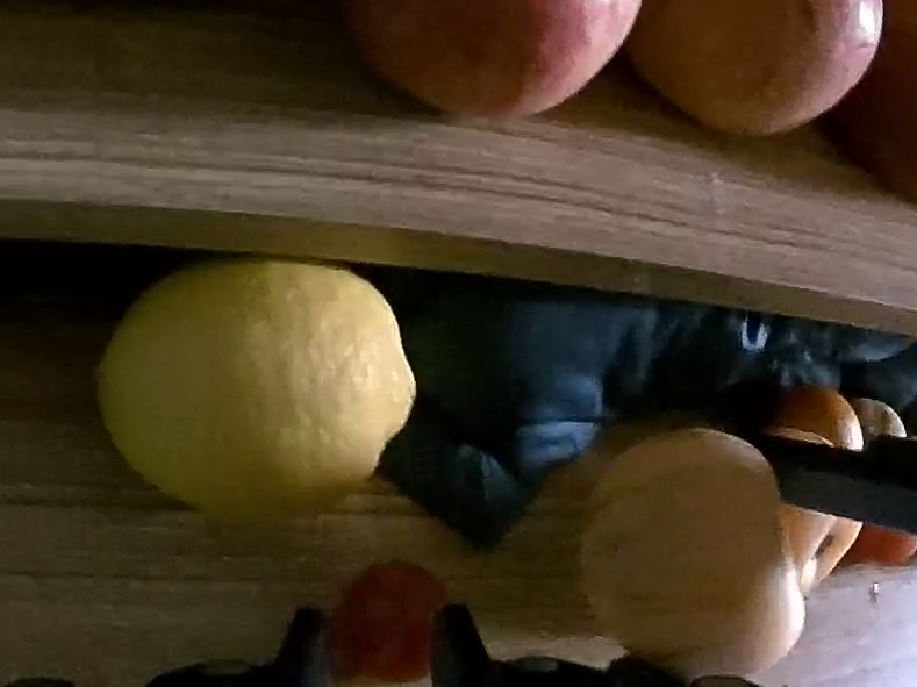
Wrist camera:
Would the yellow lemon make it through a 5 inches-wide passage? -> Yes
